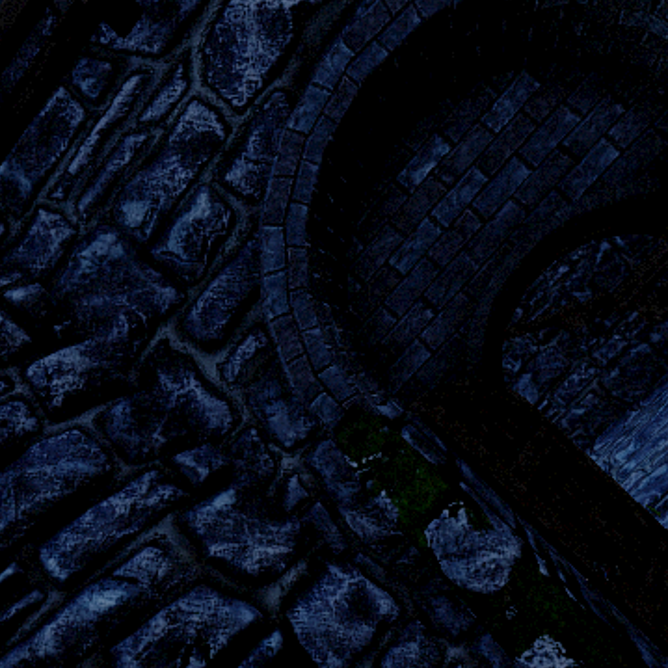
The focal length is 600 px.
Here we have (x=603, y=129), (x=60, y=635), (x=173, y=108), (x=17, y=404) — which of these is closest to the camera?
(x=60, y=635)

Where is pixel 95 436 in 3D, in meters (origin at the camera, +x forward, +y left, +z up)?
(3.63, 1.44, -0.64)

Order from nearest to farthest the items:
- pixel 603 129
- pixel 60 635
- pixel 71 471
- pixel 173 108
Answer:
pixel 60 635, pixel 71 471, pixel 173 108, pixel 603 129

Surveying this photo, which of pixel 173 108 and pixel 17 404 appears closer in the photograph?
pixel 17 404

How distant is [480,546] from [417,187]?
8.79 ft

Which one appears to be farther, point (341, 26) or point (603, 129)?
point (603, 129)

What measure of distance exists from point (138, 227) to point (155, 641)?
2.51 m

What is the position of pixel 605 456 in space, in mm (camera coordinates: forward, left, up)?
(9311, -4410, -2022)

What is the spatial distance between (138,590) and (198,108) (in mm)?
2884

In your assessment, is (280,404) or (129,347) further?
(129,347)

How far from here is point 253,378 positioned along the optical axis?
3773 millimetres

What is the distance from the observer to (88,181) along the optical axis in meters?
4.10

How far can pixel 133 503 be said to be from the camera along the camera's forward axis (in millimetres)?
3379

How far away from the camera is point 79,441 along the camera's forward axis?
141 inches

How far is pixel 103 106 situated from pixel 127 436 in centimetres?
212

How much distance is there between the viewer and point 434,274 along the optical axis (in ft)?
14.9

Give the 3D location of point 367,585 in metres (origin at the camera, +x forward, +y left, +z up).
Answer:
(3.42, -0.20, -1.52)

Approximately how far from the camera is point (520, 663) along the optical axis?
10.3 ft

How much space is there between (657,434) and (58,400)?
7.80m

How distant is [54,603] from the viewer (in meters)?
3.06

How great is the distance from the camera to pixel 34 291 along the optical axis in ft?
13.5

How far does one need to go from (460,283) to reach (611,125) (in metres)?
1.48

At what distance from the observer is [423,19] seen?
3.55m
